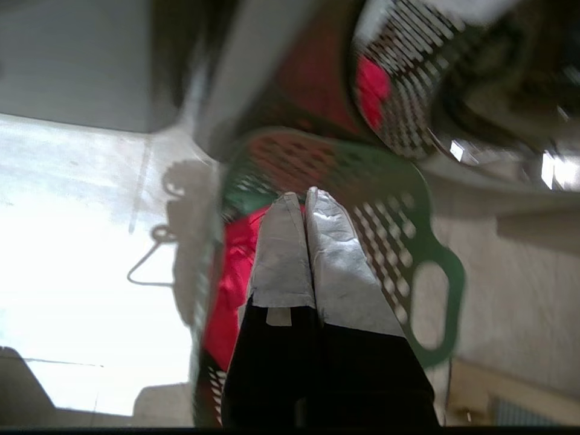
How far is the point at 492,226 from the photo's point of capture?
97.0 cm

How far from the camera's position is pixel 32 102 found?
57.2 centimetres

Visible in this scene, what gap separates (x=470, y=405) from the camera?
2.615ft

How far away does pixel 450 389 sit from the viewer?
84.4 centimetres

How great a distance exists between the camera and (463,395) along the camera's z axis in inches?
32.15
